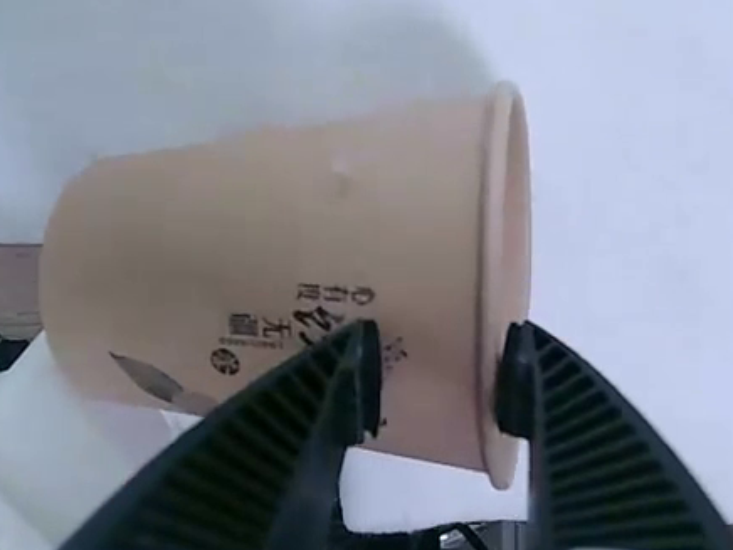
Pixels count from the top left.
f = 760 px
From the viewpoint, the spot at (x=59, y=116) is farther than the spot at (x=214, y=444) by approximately 3 in.
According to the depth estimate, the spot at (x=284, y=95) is 6 in from the camera.
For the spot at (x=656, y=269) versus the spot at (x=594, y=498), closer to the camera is the spot at (x=594, y=498).
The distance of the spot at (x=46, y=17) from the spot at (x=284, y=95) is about 2 in.
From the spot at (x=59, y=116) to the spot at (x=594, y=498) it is 6 in.
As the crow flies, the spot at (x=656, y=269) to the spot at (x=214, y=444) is 4 in.
